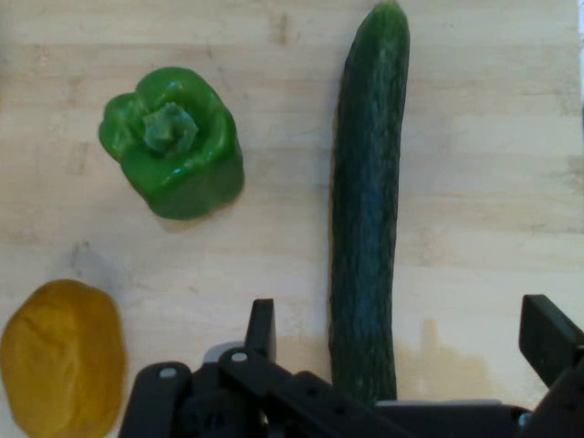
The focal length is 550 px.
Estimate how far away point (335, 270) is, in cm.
31.0
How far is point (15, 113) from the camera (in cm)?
38.5
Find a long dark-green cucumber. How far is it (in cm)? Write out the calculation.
Location: (367, 210)
Edges: (330, 201), (397, 203)
Span in the image = sqrt((397 - 330)^2 + (203 - 201)^2) = 67 px
Physical span ≈ 3.8 cm
Distance = focal length * physical span / span in the image = 550 * 3.8 / 67 = 31.2 cm
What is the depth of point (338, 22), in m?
0.37
